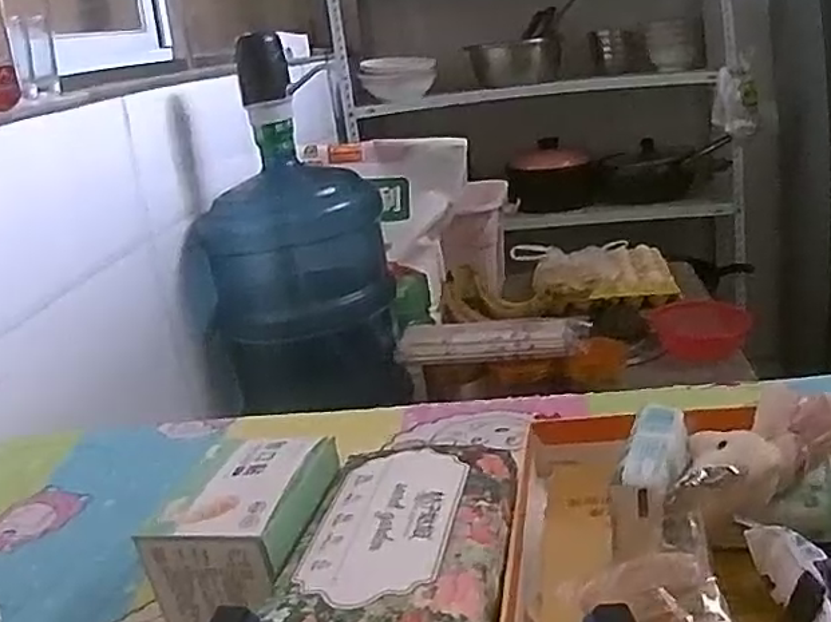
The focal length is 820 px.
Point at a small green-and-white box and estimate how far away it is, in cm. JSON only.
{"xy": [238, 530], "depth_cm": 33.1}
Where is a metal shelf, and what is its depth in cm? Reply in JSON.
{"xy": [538, 90], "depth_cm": 198.0}
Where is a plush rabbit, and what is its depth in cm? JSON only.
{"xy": [760, 460], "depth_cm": 31.8}
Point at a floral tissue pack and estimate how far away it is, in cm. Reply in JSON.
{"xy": [399, 581], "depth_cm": 29.9}
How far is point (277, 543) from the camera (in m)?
0.339
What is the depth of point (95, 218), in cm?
87.8
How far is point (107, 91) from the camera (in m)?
0.907
